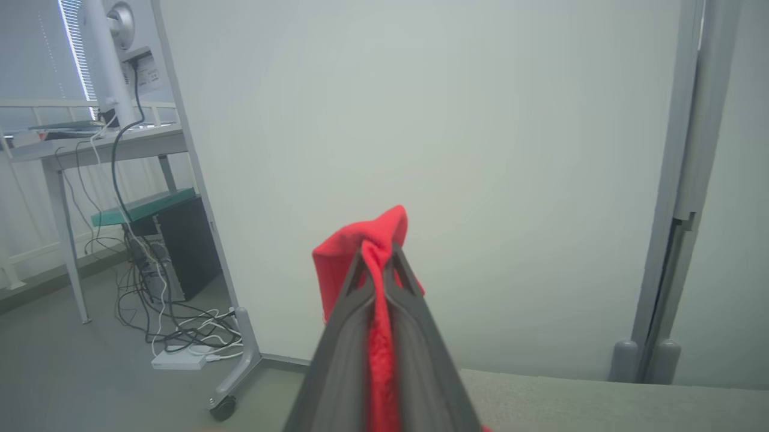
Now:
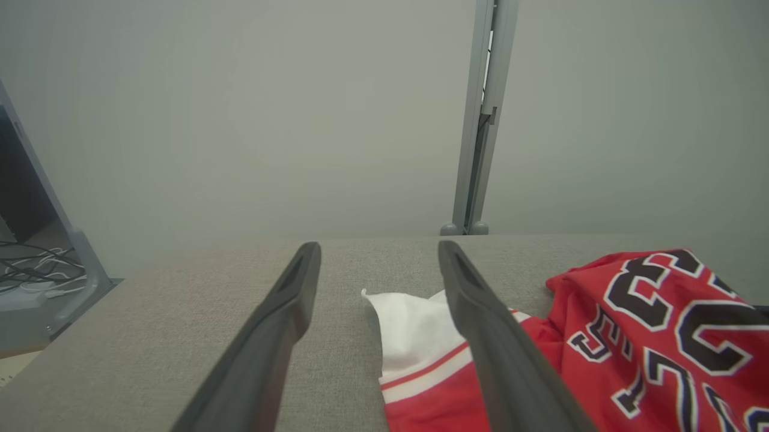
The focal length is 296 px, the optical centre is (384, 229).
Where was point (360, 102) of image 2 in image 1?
[524, 210]
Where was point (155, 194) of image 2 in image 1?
[311, 286]
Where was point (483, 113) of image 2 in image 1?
[676, 217]
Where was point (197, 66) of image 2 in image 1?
[365, 181]
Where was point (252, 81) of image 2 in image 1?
[412, 193]
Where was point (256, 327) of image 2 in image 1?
on the gripper
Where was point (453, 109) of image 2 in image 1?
[638, 215]
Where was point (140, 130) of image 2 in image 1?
[308, 233]
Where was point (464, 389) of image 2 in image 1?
out of view
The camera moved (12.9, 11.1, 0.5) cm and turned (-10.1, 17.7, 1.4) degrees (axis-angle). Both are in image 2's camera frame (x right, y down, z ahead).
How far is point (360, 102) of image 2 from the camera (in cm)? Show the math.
Same point in image 1: (524, 210)
Lens distortion: small
With the camera's turn undone = (524, 210) rotated by (10.1, -17.7, -1.4) degrees = (424, 158)
Parallax in x = 424 - 360 = 64 px
Pixels from centre = 424 - 384 = 40 px
Depth = (focal length * move right - pixels from centre * move ahead) / parallax = (296 * 12.9 - 40 * 0.5) / 64 = (3818.4 - 20) / 64 = 3798.4 / 64 = 59.4 cm
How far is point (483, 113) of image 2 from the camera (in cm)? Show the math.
Same point in image 1: (676, 217)
Lens distortion: too large to triangulate
Depth: about 60.1 cm
